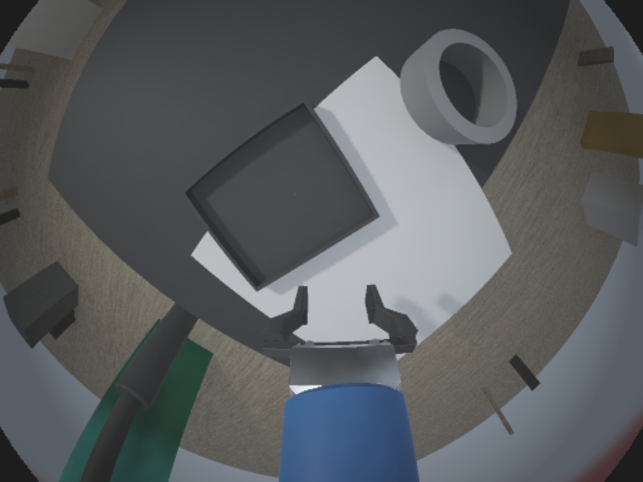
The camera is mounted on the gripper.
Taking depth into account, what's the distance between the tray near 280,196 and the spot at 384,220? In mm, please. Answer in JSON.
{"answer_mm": 98}

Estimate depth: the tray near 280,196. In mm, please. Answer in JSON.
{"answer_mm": 194}

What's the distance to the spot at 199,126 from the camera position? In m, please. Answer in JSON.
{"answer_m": 0.171}

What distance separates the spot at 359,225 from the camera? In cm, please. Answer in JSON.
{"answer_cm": 19.4}

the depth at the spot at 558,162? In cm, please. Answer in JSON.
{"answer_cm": 101.8}

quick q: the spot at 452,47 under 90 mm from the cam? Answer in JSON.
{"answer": false}

